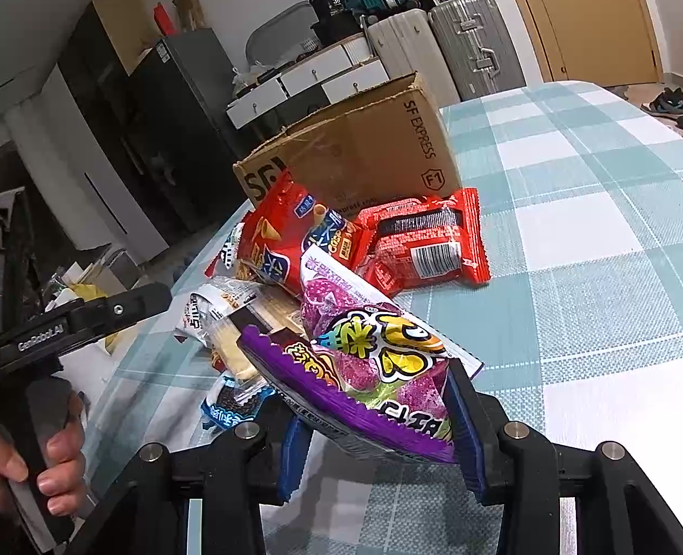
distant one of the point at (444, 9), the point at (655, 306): the point at (444, 9)
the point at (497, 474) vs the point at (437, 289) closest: the point at (497, 474)
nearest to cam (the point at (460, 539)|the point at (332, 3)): the point at (460, 539)
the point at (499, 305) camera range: 17.1 centimeters
